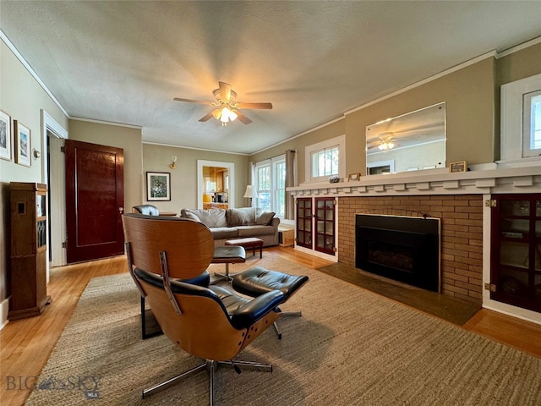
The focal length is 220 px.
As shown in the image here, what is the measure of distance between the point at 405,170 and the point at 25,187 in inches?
164

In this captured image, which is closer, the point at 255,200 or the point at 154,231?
the point at 154,231

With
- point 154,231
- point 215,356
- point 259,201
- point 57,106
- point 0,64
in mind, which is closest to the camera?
point 154,231

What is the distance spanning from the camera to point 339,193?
12.3ft

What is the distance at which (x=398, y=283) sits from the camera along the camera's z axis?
283 centimetres

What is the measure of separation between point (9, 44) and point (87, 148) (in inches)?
75.2

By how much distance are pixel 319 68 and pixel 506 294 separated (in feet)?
9.63

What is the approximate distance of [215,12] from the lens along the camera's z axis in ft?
5.54

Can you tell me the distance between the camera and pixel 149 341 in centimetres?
166

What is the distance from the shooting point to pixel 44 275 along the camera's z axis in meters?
2.19

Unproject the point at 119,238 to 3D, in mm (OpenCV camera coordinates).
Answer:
(-2805, 652, 4062)

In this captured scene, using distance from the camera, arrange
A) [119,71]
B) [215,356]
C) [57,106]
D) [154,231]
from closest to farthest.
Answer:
[154,231], [215,356], [119,71], [57,106]

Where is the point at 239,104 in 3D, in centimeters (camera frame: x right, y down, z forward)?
(-38, -122, 271)

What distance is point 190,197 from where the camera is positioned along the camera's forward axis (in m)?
6.14

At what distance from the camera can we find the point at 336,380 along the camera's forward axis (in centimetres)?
130

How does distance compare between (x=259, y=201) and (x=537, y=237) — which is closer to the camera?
(x=537, y=237)

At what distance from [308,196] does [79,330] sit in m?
3.75

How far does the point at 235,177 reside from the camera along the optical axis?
686cm

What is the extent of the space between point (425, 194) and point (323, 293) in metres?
1.72

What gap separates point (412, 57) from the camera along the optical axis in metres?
2.29

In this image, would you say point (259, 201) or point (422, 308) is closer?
point (422, 308)

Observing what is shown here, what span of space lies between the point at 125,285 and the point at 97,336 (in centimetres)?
111

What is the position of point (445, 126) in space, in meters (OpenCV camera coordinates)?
(2.04, -0.89, 2.55)
